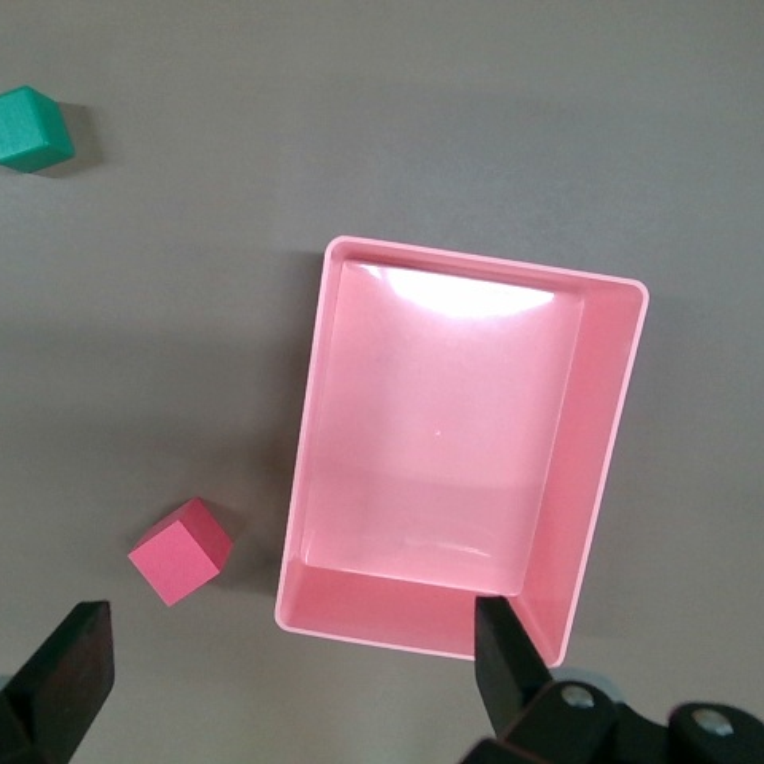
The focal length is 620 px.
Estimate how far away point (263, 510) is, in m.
0.592
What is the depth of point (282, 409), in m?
0.575
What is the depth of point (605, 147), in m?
0.522
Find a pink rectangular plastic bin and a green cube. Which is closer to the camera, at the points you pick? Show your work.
Pink rectangular plastic bin: pixel (467, 385), depth ≈ 56.0 cm
Green cube: pixel (21, 120), depth ≈ 49.2 cm
Depths: 49.2 < 56.0
Closer to the camera: green cube
